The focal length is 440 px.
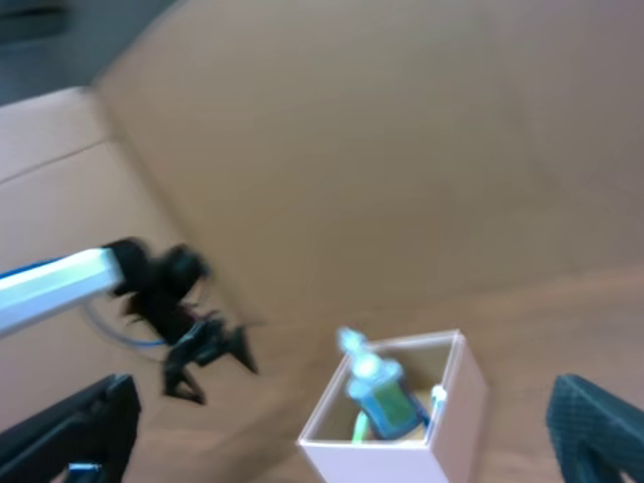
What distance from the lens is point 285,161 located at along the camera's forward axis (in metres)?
0.946

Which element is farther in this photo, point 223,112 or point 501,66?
point 223,112

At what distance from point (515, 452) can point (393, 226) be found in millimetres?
475

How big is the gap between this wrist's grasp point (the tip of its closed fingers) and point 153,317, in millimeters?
575

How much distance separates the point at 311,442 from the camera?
0.569 metres

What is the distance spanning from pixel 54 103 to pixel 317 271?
0.756 metres

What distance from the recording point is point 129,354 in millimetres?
1085

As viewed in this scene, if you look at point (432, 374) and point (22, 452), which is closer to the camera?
point (22, 452)

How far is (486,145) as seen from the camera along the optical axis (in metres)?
0.716

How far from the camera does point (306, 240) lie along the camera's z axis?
1.028 metres

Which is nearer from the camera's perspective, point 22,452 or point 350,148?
point 22,452

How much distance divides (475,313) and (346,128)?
0.432 metres

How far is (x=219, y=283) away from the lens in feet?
4.196

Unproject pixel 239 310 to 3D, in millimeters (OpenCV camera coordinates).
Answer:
(-242, 204, 1297)

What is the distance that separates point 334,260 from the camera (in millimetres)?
1015

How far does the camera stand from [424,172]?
795 millimetres

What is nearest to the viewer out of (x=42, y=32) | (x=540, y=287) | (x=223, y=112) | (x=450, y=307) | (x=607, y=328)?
(x=607, y=328)

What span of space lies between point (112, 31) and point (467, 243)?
1.022 m

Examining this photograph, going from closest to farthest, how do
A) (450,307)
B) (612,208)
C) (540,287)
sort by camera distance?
(612,208), (540,287), (450,307)

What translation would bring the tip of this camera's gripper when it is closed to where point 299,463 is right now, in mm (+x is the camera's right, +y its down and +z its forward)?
(-38, 319, 598)

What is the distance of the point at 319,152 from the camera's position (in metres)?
0.888

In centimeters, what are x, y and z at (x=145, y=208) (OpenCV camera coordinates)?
(-47.2, -8.8, 118.2)

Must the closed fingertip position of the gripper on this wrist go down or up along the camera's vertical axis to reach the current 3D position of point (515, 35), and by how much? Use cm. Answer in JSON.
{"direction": "up", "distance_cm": 33.5}

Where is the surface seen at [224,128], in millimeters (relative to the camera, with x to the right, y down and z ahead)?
(-218, -256, 987)

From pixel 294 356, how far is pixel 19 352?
22.87 inches

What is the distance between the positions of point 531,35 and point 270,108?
0.499 m

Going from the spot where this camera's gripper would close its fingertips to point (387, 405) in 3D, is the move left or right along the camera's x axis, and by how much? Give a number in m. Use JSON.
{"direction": "right", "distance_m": 0.086}
